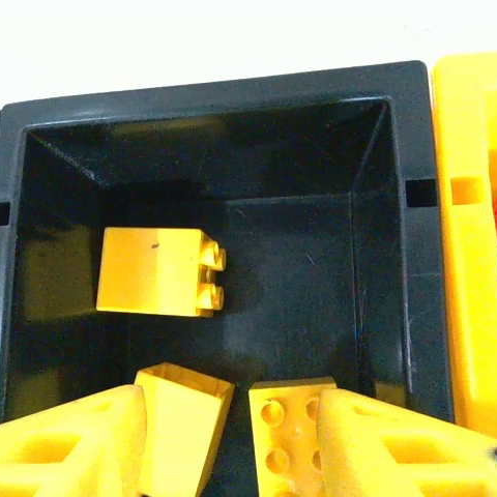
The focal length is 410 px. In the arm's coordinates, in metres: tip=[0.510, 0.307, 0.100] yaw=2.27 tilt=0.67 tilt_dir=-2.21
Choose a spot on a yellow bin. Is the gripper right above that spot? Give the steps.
Yellow bin: at (463, 311)
Going straight down, the gripper lands at: (260, 386)
Error right in the picture: about 0.051 m
Error up in the picture: about 0.021 m
Picture right, in the arm's axes = (cos(yaw), sin(yaw)) = (cos(2.27), sin(2.27)) = (-0.644, 0.765)
Picture up, in the arm's axes = (-sin(yaw), cos(yaw)) = (-0.765, -0.644)
Move = error right * picture right + error up * picture up = 0.051 * (-0.644, 0.765) + 0.021 * (-0.765, -0.644) = (-0.049, 0.025) m
Goal = tip + move = (0.510, 0.307) + (-0.049, 0.025) = (0.461, 0.332) m
Distance to move = sqrt((-0.049)^2 + 0.025^2) = 0.055 m
Lined up (within 0.02 m)? 0.055 >= 0.02, so no
